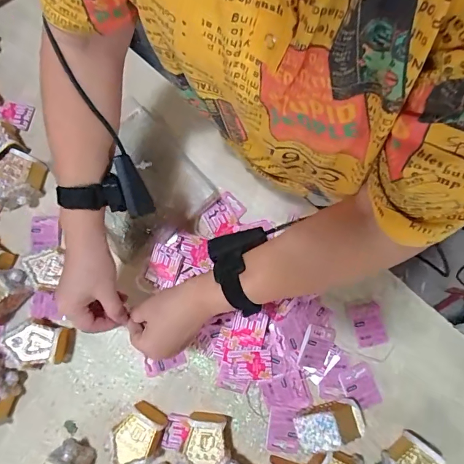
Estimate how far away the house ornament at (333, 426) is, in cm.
51.0
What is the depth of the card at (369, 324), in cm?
56.9
